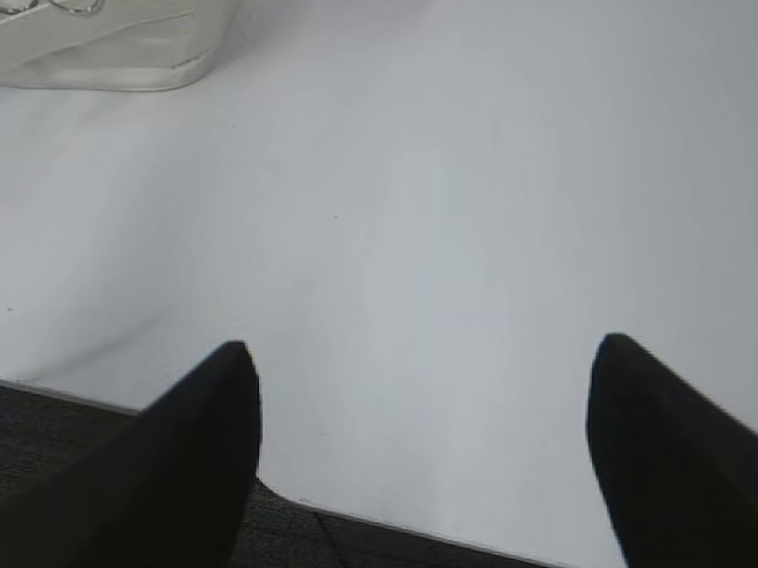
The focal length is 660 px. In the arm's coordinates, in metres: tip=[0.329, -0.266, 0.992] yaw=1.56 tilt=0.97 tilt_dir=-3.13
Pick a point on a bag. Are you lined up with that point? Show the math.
Bag: at (154, 30)
Where the gripper would land if lowered straight down: (432, 540)
Error right in the picture ≈ -0.152 m
Error up in the picture ≈ 0.260 m
Picture right, in the arm's axes = (cos(yaw), sin(yaw)) = (cos(1.56), sin(1.56)) = (0.011, 1.000)
Picture up, in the arm's axes = (-sin(yaw), cos(yaw)) = (-1.000, 0.011)
Move = error right × picture right + error up × picture up = -0.152 × (0.011, 1.000) + 0.260 × (-1.000, 0.011) = (-0.262, -0.149) m
Goal = tip + move = (0.329, -0.266) + (-0.262, -0.149) = (0.067, -0.415) m
Length of the move = √((-0.262)² + (-0.149)²) = 0.301 m
Lined up (within 0.02 m)? 0.301 ≥ 0.02, so no
